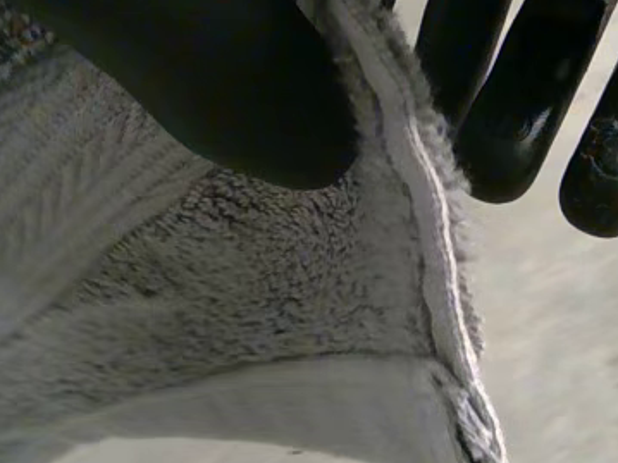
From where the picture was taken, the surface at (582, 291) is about 0.66 m away.
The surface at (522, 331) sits 0.65 m from the camera.
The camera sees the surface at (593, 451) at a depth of 0.63 m.
